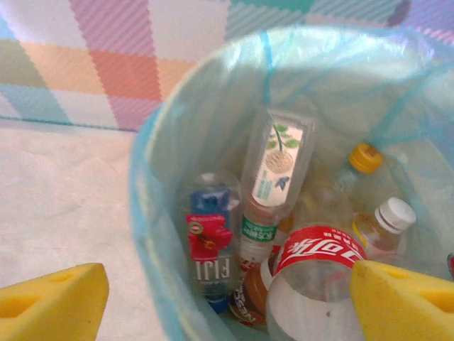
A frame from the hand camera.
Input: Going by the picture, should the bottle at 379,230 be shifted left or right to make it less off-centre?
Output: Left.
Input: Placing a thin print of this photo face down on a lightbox and looking down through the paper, which side would the bottle at 379,230 appear on: right or left?
Output: Left.
